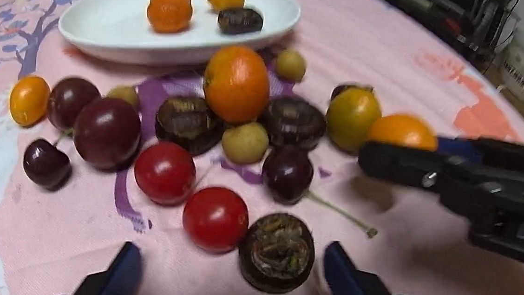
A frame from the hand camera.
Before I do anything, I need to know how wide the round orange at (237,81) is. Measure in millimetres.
About 35 millimetres
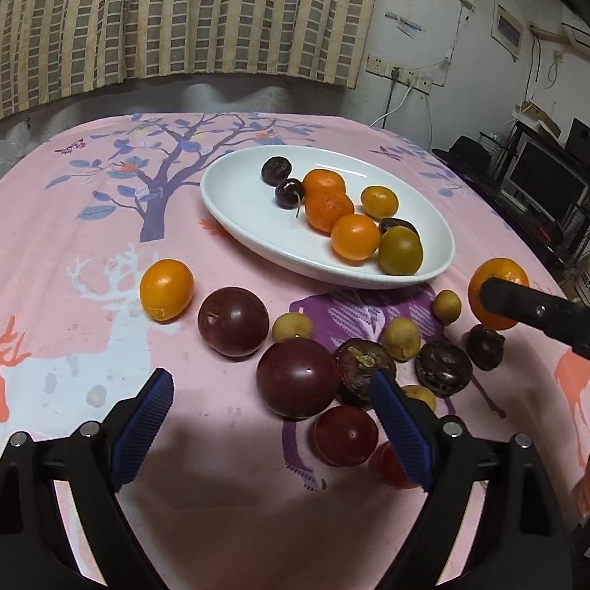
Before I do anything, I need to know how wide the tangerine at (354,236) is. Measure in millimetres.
About 37 millimetres
